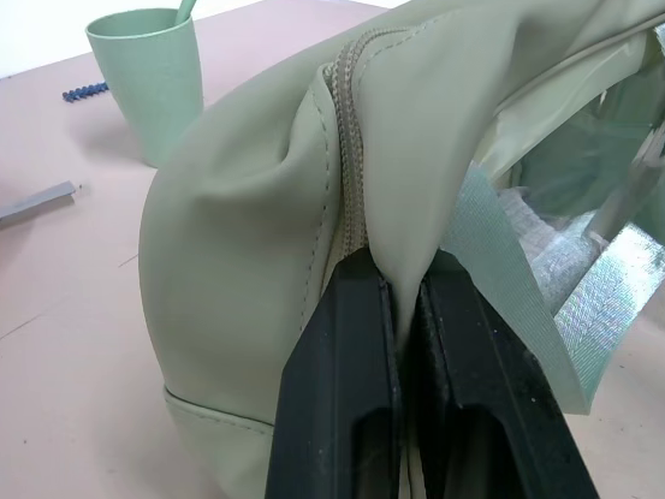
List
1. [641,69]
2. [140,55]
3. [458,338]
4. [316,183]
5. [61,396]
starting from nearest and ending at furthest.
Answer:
1. [458,338]
2. [316,183]
3. [641,69]
4. [61,396]
5. [140,55]

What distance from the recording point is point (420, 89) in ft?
0.28

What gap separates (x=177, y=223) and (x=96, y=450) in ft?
0.52

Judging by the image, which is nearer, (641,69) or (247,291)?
(247,291)

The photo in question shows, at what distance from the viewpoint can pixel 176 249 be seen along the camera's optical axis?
105 millimetres

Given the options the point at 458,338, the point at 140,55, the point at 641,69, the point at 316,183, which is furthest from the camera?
the point at 140,55

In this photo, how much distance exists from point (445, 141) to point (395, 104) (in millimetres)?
14

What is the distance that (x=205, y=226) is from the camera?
0.10 metres

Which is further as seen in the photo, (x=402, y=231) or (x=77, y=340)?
(x=77, y=340)

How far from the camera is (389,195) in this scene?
3.19 inches

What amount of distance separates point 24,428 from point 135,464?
60mm

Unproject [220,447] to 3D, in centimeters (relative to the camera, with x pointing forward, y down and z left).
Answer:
(12.2, 5.0, 2.8)

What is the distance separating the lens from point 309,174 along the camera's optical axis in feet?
0.31

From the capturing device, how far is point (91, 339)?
0.25m

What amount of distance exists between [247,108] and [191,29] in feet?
0.96

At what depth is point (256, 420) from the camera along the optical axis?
11.6cm

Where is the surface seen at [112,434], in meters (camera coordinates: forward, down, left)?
(0.214, 0.082, 0.097)

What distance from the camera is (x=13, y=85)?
0.55 metres

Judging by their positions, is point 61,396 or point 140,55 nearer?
point 61,396

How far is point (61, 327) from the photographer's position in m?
0.26

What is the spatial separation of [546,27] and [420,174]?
5.7 cm

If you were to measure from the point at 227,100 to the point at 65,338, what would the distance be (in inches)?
8.00

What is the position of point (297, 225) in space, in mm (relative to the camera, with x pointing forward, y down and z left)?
(98, -5, 7)
